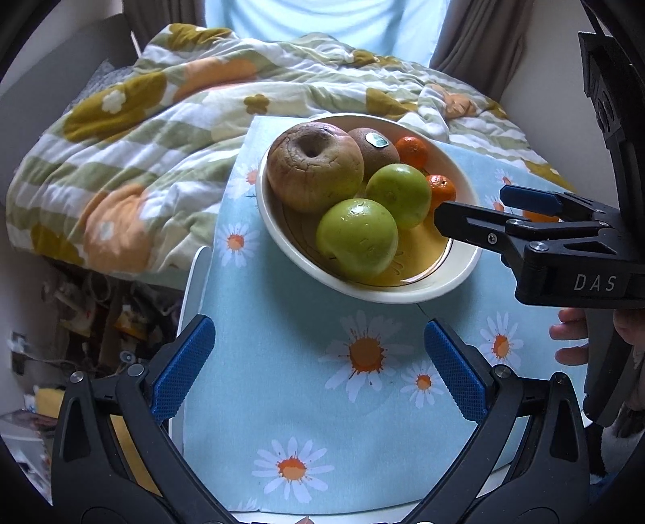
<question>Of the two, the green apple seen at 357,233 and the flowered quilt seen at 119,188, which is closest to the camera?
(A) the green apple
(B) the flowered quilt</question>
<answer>A</answer>
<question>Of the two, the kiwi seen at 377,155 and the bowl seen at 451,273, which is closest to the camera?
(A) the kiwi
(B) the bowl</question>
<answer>B</answer>
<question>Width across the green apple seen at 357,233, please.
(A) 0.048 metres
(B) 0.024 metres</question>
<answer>A</answer>
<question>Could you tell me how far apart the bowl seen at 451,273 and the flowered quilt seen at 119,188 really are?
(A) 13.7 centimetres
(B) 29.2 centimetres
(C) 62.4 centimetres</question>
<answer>C</answer>
